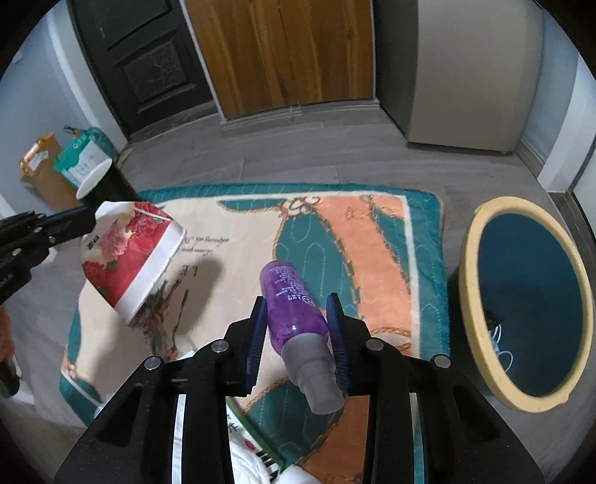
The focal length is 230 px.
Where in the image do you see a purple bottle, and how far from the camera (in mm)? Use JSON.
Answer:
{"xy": [290, 298], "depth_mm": 122}

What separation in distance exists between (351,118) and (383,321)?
2.768 ft

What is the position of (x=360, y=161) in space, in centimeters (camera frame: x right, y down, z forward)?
(18.6, -25.7, 64.6)

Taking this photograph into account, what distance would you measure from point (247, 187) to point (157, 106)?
1.42 metres

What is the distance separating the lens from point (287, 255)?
0.782ft

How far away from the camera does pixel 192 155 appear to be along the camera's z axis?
0.83m

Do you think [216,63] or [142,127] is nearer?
[216,63]

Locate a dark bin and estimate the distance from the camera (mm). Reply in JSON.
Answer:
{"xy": [472, 261], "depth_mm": 164}

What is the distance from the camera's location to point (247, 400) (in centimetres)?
16.4

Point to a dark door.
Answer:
[141,56]

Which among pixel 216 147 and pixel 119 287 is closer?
pixel 119 287

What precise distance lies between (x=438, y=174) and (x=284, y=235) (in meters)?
0.59

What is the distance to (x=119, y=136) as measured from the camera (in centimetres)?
110.5

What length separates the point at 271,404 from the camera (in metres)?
0.16

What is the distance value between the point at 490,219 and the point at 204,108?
145.2 centimetres

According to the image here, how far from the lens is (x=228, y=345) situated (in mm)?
76

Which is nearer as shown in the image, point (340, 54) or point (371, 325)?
point (371, 325)

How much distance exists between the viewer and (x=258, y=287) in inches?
8.83

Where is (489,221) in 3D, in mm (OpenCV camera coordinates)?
(215, -28, 191)

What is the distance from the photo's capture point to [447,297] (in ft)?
0.59
